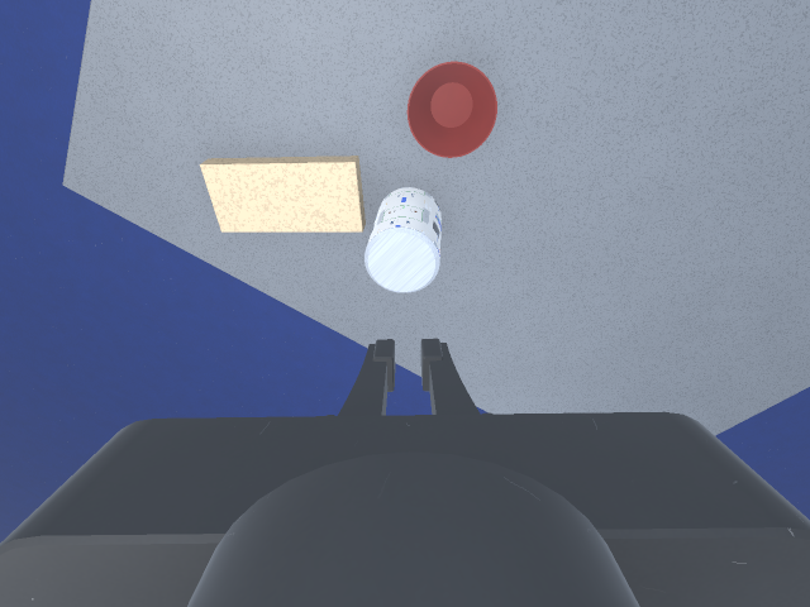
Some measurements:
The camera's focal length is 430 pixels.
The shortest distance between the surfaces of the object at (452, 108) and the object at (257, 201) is 7.0 cm.
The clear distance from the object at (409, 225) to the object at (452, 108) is 4.9 cm.
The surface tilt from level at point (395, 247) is 0 deg.
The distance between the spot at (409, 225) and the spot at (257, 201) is 19.5 cm.
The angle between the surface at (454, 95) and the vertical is 90 deg.
